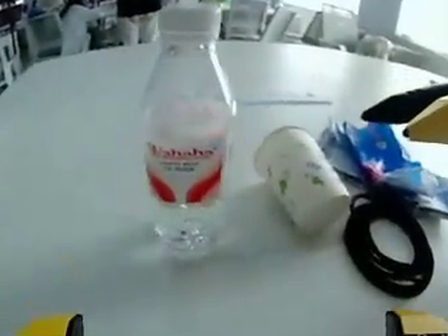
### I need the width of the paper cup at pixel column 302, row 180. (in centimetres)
Around 5.7 cm across.

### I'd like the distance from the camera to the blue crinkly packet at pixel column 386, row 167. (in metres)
It's about 0.291 m away.

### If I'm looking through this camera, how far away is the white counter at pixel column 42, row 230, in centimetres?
22.4 cm, roughly.

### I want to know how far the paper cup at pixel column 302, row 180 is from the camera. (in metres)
0.222 m, roughly.

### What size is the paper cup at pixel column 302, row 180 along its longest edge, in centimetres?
Around 9.9 cm long.

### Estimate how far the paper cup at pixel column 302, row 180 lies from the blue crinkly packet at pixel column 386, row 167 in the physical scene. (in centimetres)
It comes to 14.8 cm.

